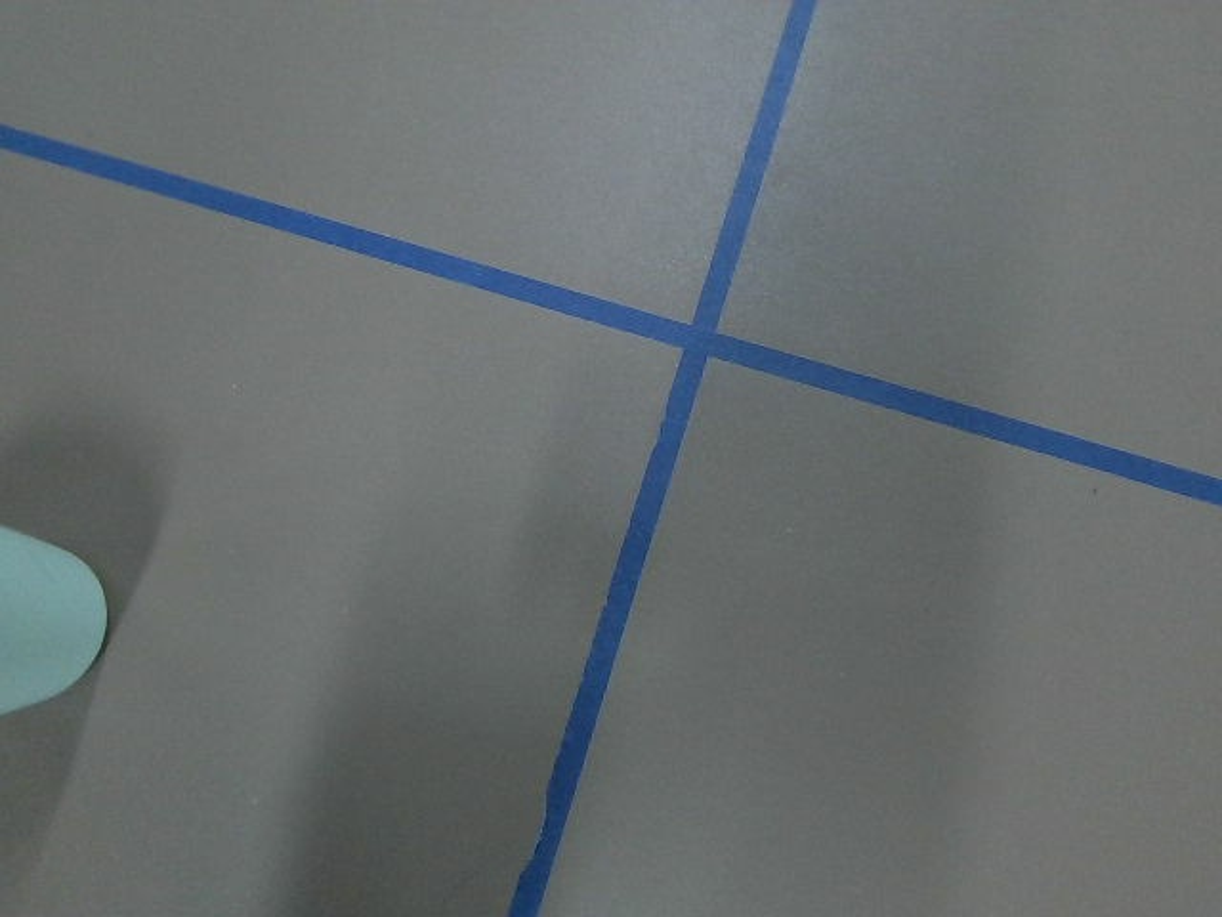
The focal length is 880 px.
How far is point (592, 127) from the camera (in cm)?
37.1
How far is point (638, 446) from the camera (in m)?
0.35
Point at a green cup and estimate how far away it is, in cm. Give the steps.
Location: (52, 602)
Endpoints: (53, 547), (53, 696)
Size in the image = 696 - 547 = 149 px
Actual size ~ 5.2 cm
Depth = focal length * actual size / size in the image = 880 * 5.2 / 149 = 30.7 cm
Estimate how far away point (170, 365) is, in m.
0.35
